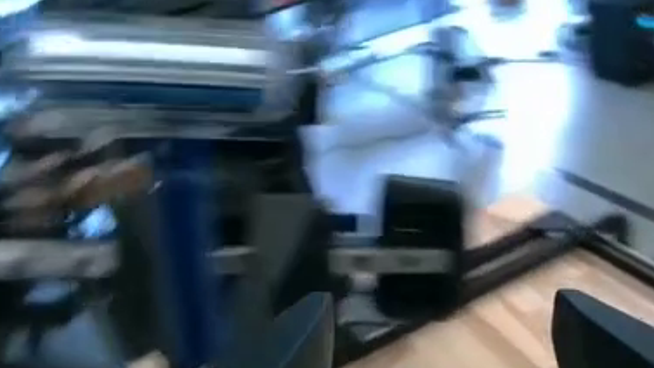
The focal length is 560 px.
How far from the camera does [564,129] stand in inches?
119.95

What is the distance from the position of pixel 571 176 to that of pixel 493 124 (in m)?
0.861

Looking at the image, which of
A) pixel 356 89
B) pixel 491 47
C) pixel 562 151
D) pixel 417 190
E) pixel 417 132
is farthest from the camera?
pixel 356 89

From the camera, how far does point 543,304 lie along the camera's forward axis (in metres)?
0.658

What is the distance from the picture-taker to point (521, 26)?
4147 millimetres

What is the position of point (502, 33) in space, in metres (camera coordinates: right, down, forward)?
(1.314, -1.120, 4.181)

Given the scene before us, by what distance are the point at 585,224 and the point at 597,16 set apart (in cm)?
307.4

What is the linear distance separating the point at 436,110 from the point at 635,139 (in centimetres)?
124.1

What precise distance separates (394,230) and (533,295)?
51.7 cm

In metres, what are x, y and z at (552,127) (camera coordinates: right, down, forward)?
(1.282, -0.323, 3.111)

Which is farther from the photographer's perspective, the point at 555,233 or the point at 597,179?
the point at 597,179

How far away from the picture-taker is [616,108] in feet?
10.253

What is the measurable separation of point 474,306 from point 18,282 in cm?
56.9

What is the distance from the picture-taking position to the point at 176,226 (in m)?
0.189

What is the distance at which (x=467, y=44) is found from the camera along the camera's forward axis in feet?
12.396

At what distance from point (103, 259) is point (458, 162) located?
292.6cm

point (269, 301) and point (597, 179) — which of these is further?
point (597, 179)

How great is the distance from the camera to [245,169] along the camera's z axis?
0.761 ft

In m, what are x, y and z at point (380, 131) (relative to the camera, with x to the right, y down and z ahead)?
(0.359, -0.340, 3.706)

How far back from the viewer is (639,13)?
3162 mm

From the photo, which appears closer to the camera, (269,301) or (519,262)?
(269,301)

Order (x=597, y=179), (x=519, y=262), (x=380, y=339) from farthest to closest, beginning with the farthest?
(x=597, y=179) → (x=519, y=262) → (x=380, y=339)

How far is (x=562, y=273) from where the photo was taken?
700 millimetres
